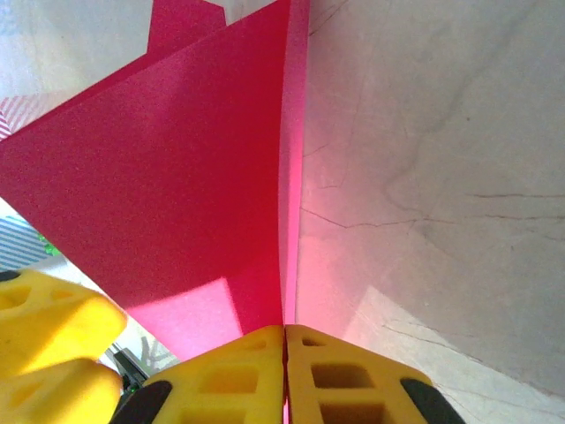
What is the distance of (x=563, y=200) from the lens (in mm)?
61

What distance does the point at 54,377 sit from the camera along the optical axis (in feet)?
0.266

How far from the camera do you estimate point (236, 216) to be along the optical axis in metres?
0.103

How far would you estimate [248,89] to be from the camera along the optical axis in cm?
8.6

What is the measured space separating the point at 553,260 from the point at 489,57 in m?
0.040

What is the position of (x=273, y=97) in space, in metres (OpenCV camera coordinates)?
(-0.001, -0.029, 0.085)

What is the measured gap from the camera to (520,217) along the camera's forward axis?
0.218ft

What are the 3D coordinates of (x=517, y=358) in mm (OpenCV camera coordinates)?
(53, 32, 77)

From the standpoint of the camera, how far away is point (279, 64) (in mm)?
82

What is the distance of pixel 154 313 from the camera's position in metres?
0.121

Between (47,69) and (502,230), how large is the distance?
30.4 cm

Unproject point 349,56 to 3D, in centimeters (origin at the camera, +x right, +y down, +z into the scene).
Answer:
(1.6, -3.6, 8.0)

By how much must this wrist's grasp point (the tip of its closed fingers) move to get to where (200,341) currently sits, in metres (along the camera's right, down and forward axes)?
(-0.030, 0.013, 0.036)

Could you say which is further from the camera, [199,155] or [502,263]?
[199,155]

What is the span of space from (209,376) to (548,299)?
69 mm

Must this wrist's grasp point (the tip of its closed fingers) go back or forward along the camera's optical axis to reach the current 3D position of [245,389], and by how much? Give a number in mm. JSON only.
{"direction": "back", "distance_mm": 22}

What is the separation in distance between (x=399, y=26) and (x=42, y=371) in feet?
0.368

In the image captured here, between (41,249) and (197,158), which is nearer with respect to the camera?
(197,158)

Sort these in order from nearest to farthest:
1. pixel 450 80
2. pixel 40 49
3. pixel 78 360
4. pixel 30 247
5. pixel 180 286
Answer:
pixel 450 80 < pixel 78 360 < pixel 180 286 < pixel 40 49 < pixel 30 247

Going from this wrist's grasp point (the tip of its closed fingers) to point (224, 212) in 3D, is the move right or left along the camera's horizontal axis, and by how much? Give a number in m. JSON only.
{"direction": "left", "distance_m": 0.017}

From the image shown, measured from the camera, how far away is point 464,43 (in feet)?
0.207

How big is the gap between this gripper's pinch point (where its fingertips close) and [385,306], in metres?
0.031

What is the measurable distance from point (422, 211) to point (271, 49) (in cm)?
5.2

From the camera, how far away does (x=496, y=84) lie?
0.203ft

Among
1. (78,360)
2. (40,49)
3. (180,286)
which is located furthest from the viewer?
(40,49)

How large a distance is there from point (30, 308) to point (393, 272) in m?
0.105

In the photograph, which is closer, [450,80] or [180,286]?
[450,80]
